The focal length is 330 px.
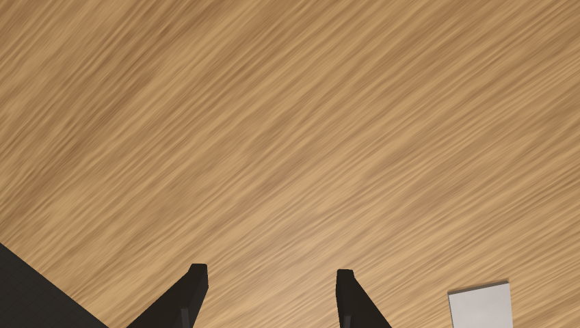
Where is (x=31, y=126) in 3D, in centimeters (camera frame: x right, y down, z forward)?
(-18.9, -2.7, 24.5)

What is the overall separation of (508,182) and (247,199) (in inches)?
7.77

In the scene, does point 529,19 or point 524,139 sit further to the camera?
point 524,139

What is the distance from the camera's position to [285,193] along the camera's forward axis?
25.8 cm

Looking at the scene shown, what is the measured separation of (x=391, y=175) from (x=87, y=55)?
0.756 ft

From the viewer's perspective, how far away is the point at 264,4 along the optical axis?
0.21 m

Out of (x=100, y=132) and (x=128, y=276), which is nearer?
(x=100, y=132)

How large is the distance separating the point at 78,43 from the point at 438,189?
0.28 metres

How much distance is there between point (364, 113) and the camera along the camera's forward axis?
0.773 feet

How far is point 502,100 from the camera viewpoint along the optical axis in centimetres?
23.0

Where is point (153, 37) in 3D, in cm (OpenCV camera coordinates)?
(-9.1, -8.4, 22.2)

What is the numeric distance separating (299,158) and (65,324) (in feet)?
4.45

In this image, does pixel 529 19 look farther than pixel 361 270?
No

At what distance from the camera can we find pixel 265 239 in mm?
273

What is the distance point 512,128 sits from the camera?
237 millimetres

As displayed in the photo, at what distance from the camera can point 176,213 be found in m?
0.27

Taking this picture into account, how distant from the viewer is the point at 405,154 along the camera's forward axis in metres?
0.24
